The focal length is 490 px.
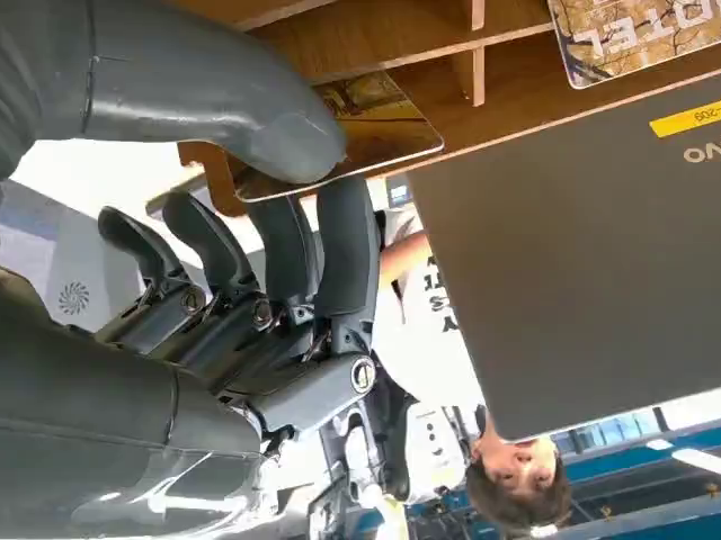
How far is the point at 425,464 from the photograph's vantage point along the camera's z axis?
1914mm

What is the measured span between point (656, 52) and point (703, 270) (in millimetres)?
158

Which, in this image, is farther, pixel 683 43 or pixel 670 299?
pixel 670 299

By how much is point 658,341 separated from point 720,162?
0.372 ft

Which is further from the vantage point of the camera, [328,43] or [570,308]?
[570,308]

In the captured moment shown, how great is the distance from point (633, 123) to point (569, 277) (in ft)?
0.358

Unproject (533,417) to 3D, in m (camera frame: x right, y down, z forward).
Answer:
(0.083, 0.072, 0.239)

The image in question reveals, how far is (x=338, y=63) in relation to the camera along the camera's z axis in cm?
14.2

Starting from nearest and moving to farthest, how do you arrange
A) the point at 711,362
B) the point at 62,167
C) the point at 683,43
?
the point at 683,43
the point at 711,362
the point at 62,167

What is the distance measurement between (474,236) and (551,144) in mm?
77

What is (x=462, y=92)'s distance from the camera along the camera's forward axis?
17.1 cm

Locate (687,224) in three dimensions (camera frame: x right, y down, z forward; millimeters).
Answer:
(174, -24, 268)

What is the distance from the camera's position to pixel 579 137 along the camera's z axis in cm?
30.0

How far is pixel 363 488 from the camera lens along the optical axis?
1.867 m

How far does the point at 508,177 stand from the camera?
0.297m

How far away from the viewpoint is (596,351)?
248mm

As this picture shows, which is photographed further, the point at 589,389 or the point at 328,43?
the point at 589,389

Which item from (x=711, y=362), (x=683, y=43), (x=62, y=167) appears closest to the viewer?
(x=683, y=43)

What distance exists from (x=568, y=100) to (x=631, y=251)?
0.445ft

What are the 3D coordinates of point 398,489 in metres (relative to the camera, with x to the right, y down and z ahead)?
(0.145, 0.868, 1.917)

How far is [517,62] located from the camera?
0.171 metres

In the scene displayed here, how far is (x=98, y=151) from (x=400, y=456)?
71.48 inches

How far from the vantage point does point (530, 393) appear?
24.4 cm
